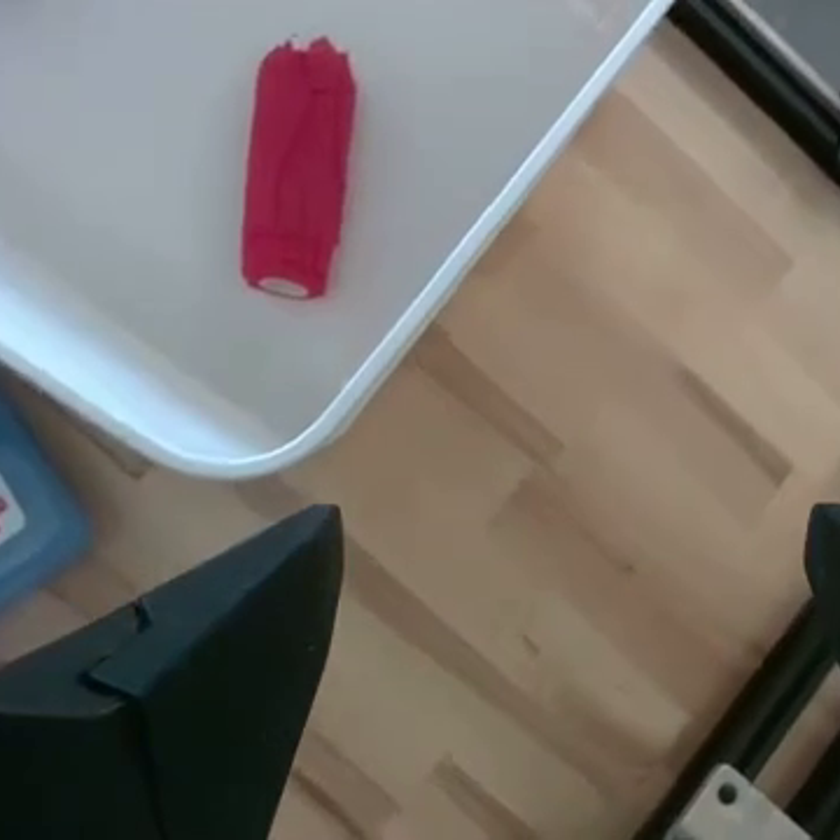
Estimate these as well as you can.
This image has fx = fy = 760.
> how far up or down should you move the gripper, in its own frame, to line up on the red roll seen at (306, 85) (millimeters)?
Move the gripper 77 mm up.
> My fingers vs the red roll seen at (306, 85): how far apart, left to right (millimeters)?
Maybe 107 mm to the left.
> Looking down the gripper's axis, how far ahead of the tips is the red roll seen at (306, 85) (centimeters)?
26.7 cm in the pointing direction.
